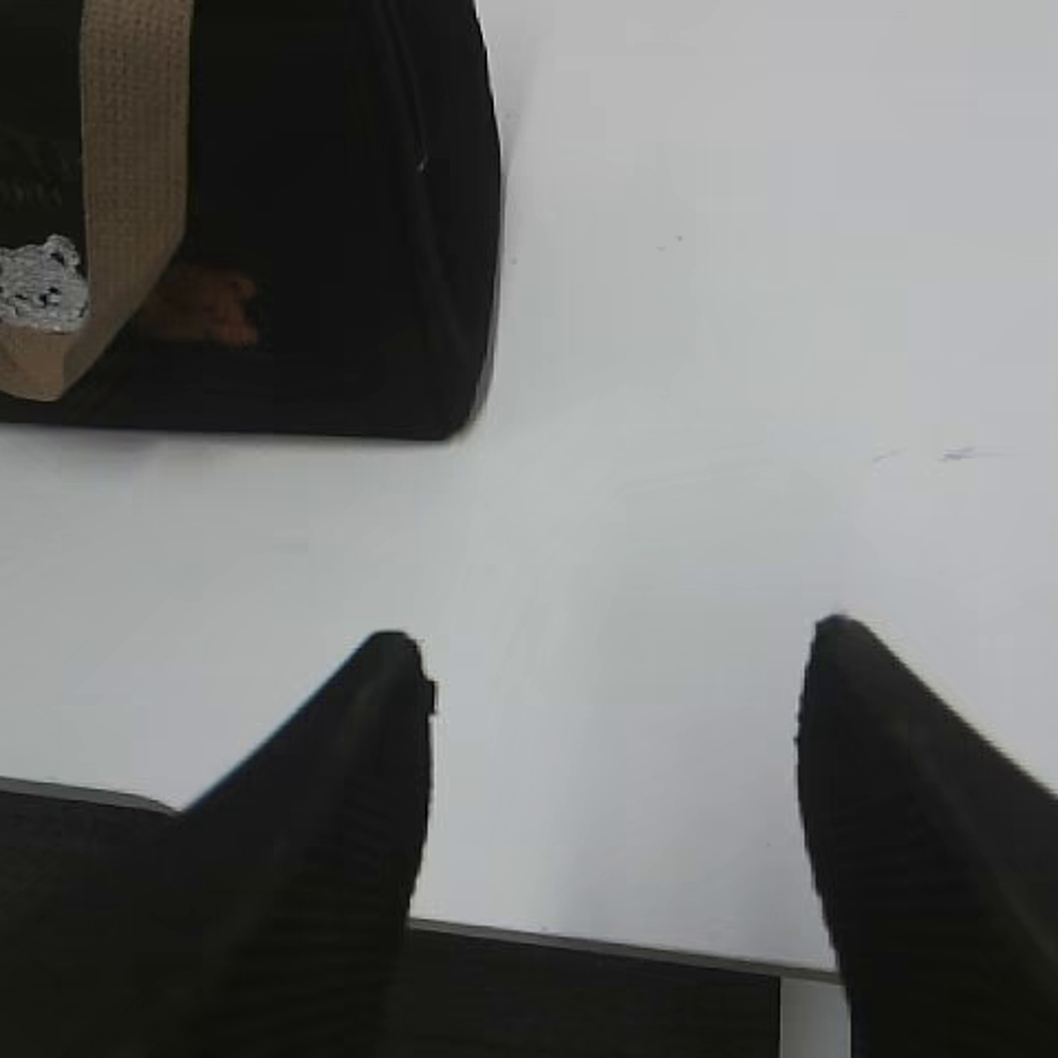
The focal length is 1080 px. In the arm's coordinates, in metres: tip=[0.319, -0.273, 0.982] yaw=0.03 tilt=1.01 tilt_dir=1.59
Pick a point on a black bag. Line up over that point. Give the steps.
Black bag: at (320, 303)
Going straight down, the gripper lands at: (595, 1009)
Error right in the image: about -0.085 m
Error up in the image: about 0.190 m
Image right, in the arm's axes = (cos(yaw), sin(yaw)) = (cos(0.03), sin(0.03)) = (1.000, 0.030)
Image up, in the arm's axes = (-sin(yaw), cos(yaw)) = (-0.030, 1.000)
Move = error right * image right + error up * image up = -0.085 * (1.000, 0.030) + 0.190 * (-0.030, 1.000) = (-0.091, 0.187) m
Goal = tip + move = (0.319, -0.273) + (-0.091, 0.187) = (0.228, -0.086) m
Length of the move = sqrt((-0.091)^2 + 0.187^2) = 0.208 m
Lined up to begin with (within 0.02 m)? 0.208 >= 0.02, so no
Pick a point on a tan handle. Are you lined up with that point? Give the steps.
Tan handle: at (133, 38)
Going straight down, the gripper lands at: (595, 1009)
Error right in the image: about -0.115 m
Error up in the image: about 0.196 m
Image right, in the arm's axes = (cos(yaw), sin(yaw)) = (cos(0.03), sin(0.03)) = (1.000, 0.030)
Image up, in the arm's axes = (-sin(yaw), cos(yaw)) = (-0.030, 1.000)
Move = error right * image right + error up * image up = -0.115 * (1.000, 0.030) + 0.196 * (-0.030, 1.000) = (-0.121, 0.193) m
Goal = tip + move = (0.319, -0.273) + (-0.121, 0.193) = (0.198, -0.080) m
Length of the move = sqrt((-0.121)^2 + 0.193^2) = 0.228 m
Lined up (within 0.02 m)? 0.228 >= 0.02, so no
